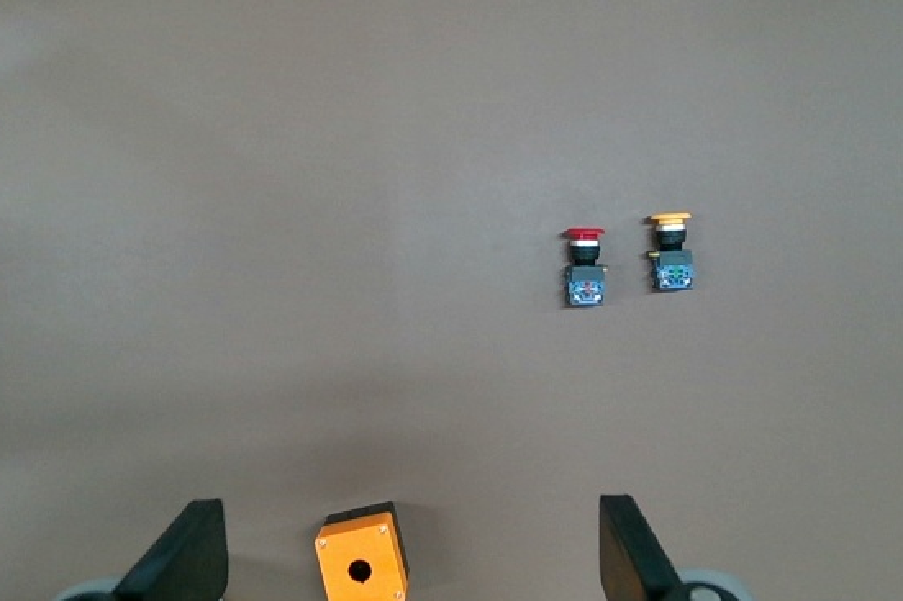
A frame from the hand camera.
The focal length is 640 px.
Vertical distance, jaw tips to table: 19.3 in
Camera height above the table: 25.7 in
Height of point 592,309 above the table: 0.0 in
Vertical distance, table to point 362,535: 2.4 in
